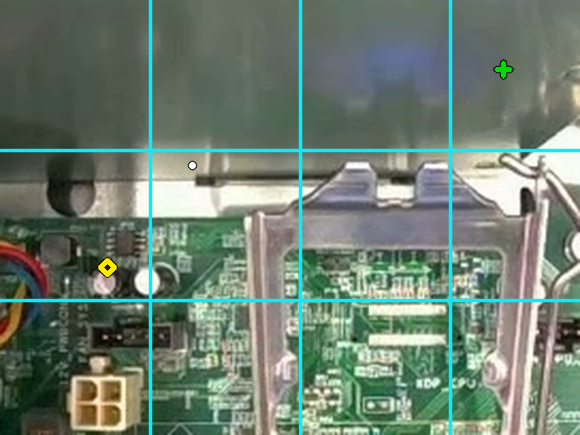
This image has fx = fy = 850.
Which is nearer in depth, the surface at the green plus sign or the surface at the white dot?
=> surface at the green plus sign
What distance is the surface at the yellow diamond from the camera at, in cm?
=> 15.9
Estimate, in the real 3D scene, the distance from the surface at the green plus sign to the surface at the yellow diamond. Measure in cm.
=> 8.9
